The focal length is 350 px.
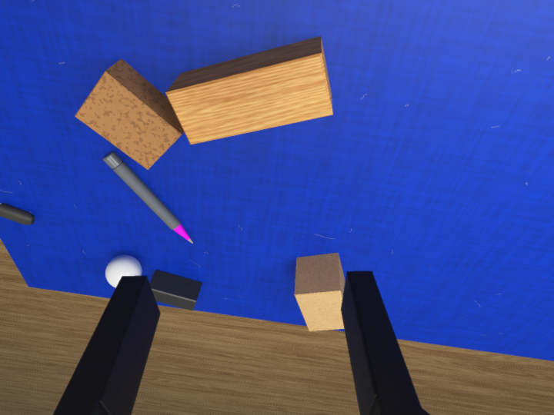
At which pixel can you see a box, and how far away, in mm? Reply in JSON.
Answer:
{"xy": [131, 114], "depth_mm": 270}

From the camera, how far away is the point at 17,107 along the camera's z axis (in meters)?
0.309

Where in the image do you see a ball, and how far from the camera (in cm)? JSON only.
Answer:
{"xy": [122, 268], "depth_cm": 40.0}

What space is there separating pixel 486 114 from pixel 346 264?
20.8 centimetres

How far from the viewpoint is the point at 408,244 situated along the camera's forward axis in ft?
1.230

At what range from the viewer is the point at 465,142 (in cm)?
29.3

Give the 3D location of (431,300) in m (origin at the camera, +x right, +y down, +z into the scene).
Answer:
(0.191, 0.116, 0.435)

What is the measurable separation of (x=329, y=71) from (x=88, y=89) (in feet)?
0.650

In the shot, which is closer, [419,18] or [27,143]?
[419,18]

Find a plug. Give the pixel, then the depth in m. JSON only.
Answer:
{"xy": [16, 214], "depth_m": 0.384}

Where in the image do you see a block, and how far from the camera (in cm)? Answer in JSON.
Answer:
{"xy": [253, 92], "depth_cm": 23.8}

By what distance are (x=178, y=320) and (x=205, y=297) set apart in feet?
4.503

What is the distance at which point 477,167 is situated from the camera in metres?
0.307

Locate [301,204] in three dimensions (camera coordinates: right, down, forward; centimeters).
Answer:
(2.4, -0.3, 35.3)

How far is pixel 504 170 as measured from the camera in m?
0.307

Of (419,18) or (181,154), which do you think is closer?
(419,18)

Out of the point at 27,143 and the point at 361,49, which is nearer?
the point at 361,49

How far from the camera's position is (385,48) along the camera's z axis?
0.251 m

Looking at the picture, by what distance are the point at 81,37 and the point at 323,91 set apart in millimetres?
188

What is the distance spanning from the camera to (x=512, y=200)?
327 mm

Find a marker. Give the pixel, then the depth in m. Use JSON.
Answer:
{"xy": [145, 193], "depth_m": 0.346}

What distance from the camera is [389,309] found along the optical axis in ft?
1.490
